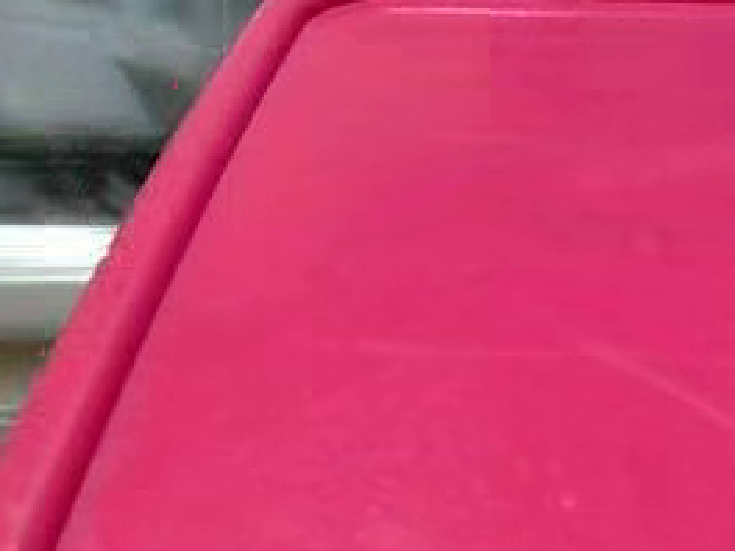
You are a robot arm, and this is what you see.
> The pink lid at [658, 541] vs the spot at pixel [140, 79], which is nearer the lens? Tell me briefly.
Closer: the pink lid at [658, 541]
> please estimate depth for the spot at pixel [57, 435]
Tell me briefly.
3.2 inches or so.
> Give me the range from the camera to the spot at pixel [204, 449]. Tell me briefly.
Roughly 3.2 inches from the viewpoint.
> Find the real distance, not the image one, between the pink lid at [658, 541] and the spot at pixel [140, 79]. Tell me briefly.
Looks like 35.6 inches.
